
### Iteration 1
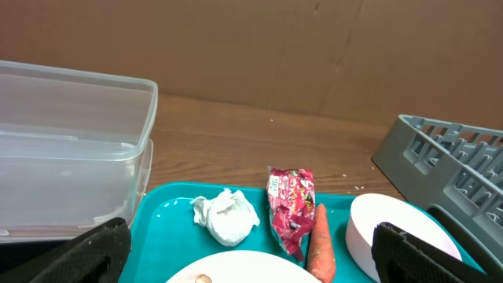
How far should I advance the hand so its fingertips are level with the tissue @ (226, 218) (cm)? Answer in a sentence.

The tissue @ (226, 218) lies ahead of the gripper tips, along the gripper axis, by 14.2 cm.


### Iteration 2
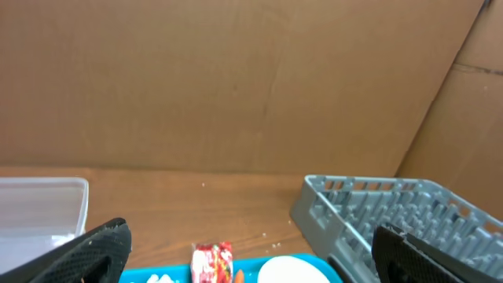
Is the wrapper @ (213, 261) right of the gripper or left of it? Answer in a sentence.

Aligning the TCP with the wrapper @ (213, 261) requires a shift to the left.

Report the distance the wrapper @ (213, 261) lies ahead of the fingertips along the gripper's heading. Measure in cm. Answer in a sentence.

To be level with the wrapper @ (213, 261), the gripper must still advance 21.2 cm.

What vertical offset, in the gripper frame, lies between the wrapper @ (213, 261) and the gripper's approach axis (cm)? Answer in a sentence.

The vertical component of the wrapper @ (213, 261)'s offset from the gripper axis, in the wrist image, is 28.0 cm down.


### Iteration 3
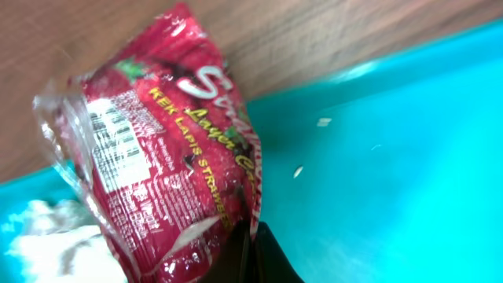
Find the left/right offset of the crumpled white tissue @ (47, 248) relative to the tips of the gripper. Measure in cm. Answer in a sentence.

Lining my fingers up with the crumpled white tissue @ (47, 248) takes a sideways move of 13.2 cm to the left.

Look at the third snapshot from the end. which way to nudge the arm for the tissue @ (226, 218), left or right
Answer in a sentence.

The tissue @ (226, 218) lies to the gripper's left.

